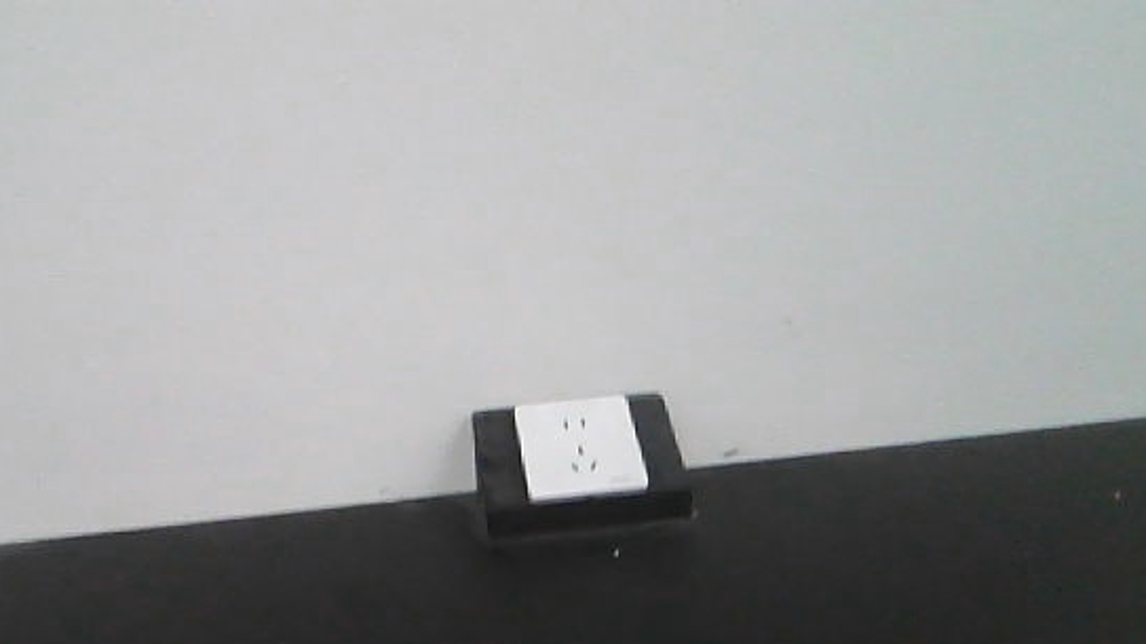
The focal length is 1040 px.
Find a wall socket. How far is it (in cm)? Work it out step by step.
Location: (579, 444)
Endpoints: (522, 455), (638, 442)
Span in the image = sqrt((638 - 522)**2 + (455 - 442)**2) = 117 px
Actual span ~ 8.6 cm
Depth = focal length * actual span / span in the image = 1040 * 8.6 / 117 = 76.4 cm
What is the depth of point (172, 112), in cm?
69.1
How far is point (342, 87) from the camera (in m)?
0.695
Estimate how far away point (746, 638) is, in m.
0.598
